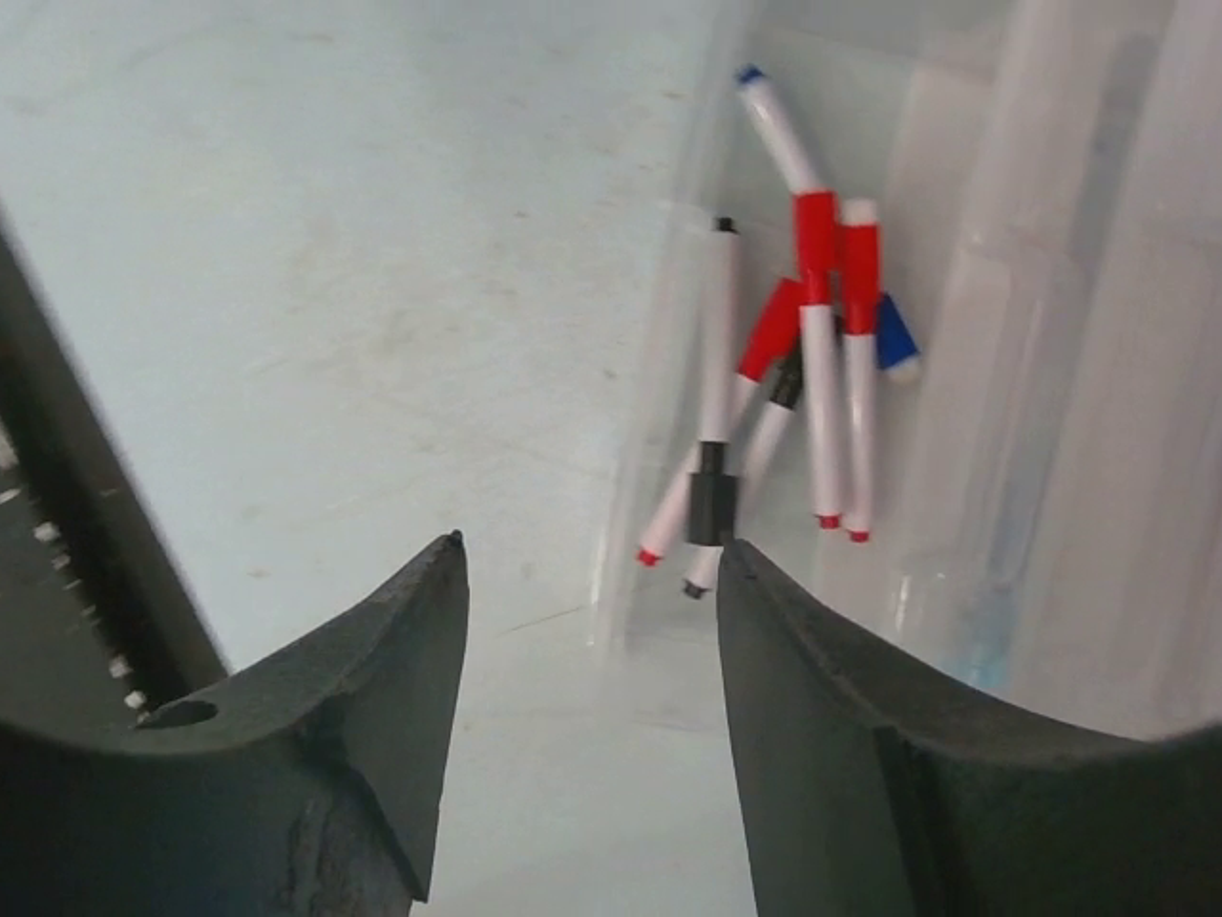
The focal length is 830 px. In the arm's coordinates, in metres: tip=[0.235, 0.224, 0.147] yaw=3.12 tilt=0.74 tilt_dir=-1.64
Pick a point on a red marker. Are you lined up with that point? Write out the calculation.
Red marker: at (860, 220)
Where the gripper would land if lowered straight down: (577, 444)
Offset right in the picture ≈ 0.084 m
Offset up in the picture ≈ 0.073 m
Picture right, in the arm's axes = (cos(yaw), sin(yaw)) = (cos(3.12), sin(3.12)) = (-1.000, 0.022)
Picture up, in the arm's axes = (-sin(yaw), cos(yaw)) = (-0.022, -1.000)
Move = offset right × picture right + offset up × picture up = 0.084 × (-1.000, 0.022) + 0.073 × (-0.022, -1.000) = (-0.086, -0.071) m
New position = tip + move = (0.235, 0.224) + (-0.086, -0.071) = (0.149, 0.153) m
Distance to move = √((-0.086)² + (-0.071)²) = 0.112 m
Lined up (within 0.02 m)? 0.112 ≥ 0.02, so no
